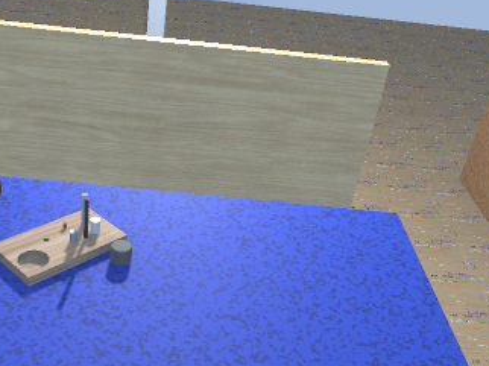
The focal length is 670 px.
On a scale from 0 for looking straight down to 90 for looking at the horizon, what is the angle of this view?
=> 61°
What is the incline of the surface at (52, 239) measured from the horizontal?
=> 1°
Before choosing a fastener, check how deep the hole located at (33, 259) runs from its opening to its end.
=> 9 mm
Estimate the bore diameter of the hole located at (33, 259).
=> 37 mm
